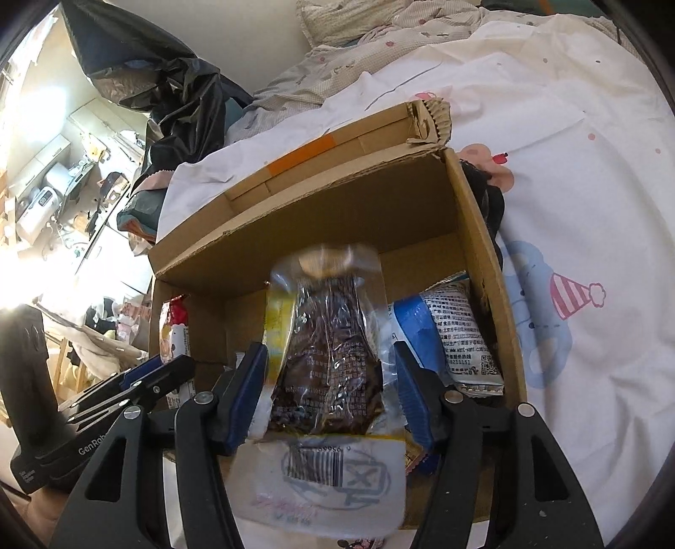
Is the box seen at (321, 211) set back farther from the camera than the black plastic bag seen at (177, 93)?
Nope

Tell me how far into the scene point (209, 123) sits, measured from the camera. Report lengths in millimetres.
572 millimetres

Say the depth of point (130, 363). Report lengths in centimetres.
121.2 centimetres

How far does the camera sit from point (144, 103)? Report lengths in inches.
26.5 inches

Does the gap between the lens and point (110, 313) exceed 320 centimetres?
Nope

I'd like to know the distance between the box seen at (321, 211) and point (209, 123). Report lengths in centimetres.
65.0 centimetres

